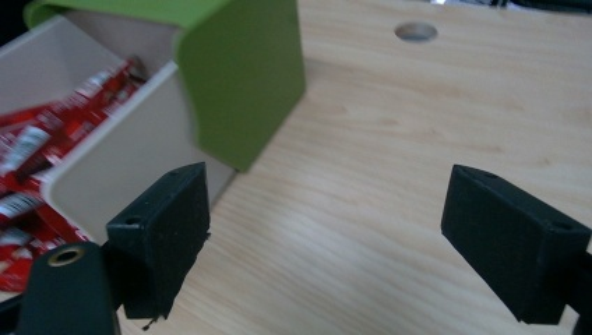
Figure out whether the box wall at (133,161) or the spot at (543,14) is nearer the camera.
The box wall at (133,161).
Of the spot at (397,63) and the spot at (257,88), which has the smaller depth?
The spot at (257,88).
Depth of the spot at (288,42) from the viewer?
Roughly 252 mm.
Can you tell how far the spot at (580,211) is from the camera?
Roughly 204 mm.
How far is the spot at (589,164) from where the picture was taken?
Roughly 226 mm.
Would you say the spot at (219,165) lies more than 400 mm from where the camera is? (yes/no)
No.
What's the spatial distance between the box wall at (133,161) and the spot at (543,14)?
Roughly 465 mm.
